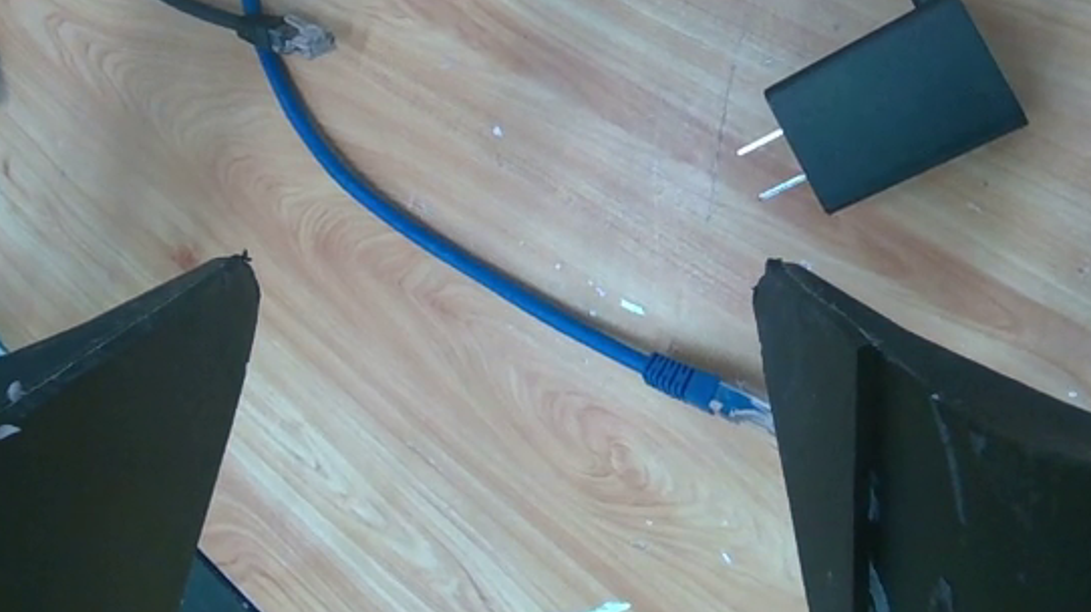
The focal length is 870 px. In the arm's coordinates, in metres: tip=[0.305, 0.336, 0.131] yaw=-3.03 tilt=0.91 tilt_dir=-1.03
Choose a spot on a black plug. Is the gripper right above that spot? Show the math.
Black plug: at (890, 107)
Going straight down, the gripper lands at: (701, 211)
Offset right in the picture ≈ 0.053 m
Offset up in the picture ≈ 0.029 m
Picture right, in the arm's axes = (cos(yaw), sin(yaw)) = (cos(-3.03), sin(-3.03)) = (-0.994, -0.111)
Picture up, in the arm's axes = (-sin(yaw), cos(yaw)) = (0.111, -0.994)
Move = offset right × picture right + offset up × picture up = 0.053 × (-0.994, -0.111) + 0.029 × (0.111, -0.994) = (-0.049, -0.035) m
Goal = tip + move = (0.305, 0.336) + (-0.049, -0.035) = (0.256, 0.301) m
Length of the move = √((-0.049)² + (-0.035)²) = 0.060 m
Lined up (within 0.02 m)? 0.060 ≥ 0.02, so no
